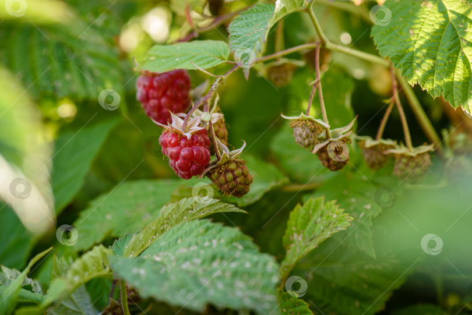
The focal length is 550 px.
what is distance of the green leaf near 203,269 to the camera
Approximately 150 mm.
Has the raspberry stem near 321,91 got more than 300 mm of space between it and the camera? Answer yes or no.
No
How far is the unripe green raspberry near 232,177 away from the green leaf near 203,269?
About 40 mm, straight-line.
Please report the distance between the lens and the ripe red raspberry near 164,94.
It's 213 mm away.
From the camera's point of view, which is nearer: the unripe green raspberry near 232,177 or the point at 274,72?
That's the unripe green raspberry near 232,177.
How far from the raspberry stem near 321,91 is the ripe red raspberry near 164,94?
Close to 60 mm.
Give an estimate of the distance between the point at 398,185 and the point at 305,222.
Approximately 44 mm.
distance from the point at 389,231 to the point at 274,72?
I'd say 85 mm.
